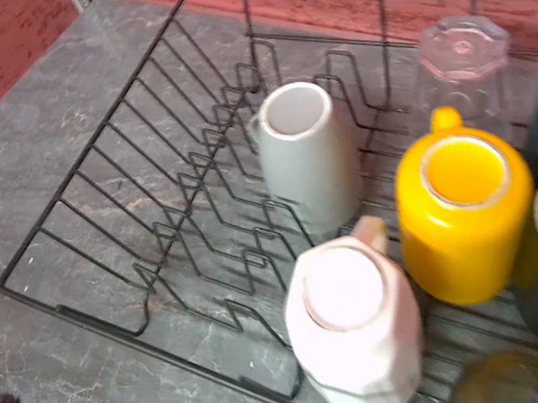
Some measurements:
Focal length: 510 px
If the yellow mug at (465, 182) and the white mug at (355, 330) swapped places, which one would move rightward in the picture, the white mug at (355, 330) or the yellow mug at (465, 182)? Answer in JSON. Answer: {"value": "the white mug"}
If the wrist camera were aimed at the white mug at (355, 330), which way should it pan to aim at the yellow mug at (465, 182), left or right? Answer in JSON. Answer: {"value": "right"}
Counting pixel columns from the left edge, does the dish rack at (159, 248) come before the middle column? Answer in JSON. Answer: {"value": "yes"}
